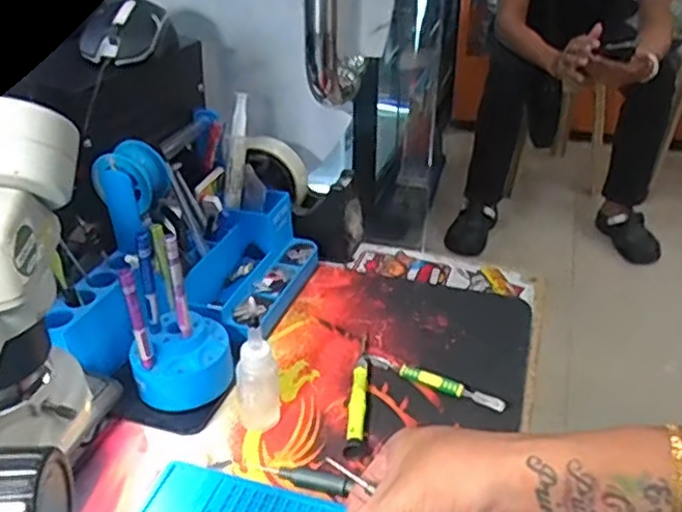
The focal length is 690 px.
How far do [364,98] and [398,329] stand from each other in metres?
1.22

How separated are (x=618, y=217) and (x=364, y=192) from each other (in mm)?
804

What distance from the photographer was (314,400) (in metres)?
0.55

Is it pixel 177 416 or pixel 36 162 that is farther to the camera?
pixel 177 416

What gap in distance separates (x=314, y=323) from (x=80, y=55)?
30.0cm

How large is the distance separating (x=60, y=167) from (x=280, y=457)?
258mm

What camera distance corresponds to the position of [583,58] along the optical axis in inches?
62.82

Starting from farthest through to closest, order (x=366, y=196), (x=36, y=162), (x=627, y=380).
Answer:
(x=366, y=196), (x=627, y=380), (x=36, y=162)

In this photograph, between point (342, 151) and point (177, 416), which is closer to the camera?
point (177, 416)

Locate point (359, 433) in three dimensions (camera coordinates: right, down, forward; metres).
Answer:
(0.013, 0.128, 0.502)

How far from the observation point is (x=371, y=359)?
1.909 ft

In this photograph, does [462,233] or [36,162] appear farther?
[462,233]

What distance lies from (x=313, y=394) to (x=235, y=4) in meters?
0.42

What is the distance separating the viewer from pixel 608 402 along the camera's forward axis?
162.6 centimetres

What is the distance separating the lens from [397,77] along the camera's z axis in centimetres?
219.3

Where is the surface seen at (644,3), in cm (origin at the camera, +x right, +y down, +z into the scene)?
(82.0, -68.3, 187.8)

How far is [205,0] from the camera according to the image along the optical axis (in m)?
0.73

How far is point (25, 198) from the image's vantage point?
349mm

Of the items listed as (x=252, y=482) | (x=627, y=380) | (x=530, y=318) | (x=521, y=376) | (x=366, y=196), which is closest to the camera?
(x=252, y=482)

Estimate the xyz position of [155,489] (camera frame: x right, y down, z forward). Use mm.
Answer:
(-125, 158, 468)

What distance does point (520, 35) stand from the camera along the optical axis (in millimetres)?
1874

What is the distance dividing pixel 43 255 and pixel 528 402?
1.234 feet

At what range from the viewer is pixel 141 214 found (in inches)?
22.10
